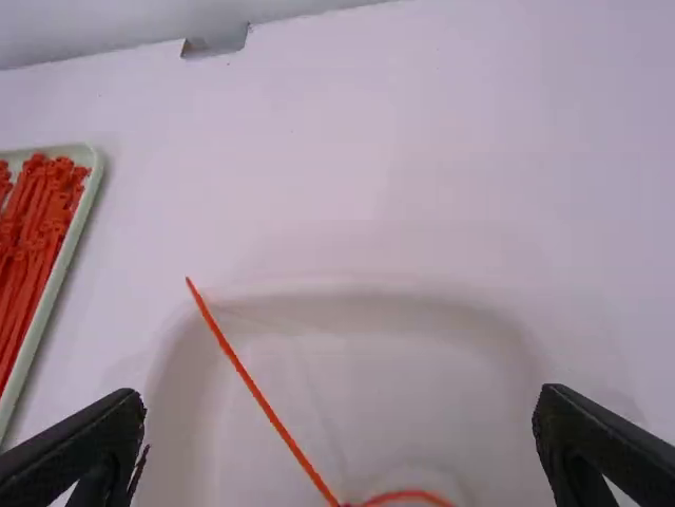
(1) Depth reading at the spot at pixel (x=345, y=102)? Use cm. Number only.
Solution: 30.2
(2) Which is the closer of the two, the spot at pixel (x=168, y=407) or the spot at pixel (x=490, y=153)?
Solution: spot at pixel (x=168, y=407)
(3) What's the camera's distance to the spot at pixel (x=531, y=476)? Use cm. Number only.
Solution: 17.3
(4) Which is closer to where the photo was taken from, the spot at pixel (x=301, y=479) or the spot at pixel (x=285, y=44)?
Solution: spot at pixel (x=301, y=479)
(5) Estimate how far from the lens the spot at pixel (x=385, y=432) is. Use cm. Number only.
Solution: 19.9
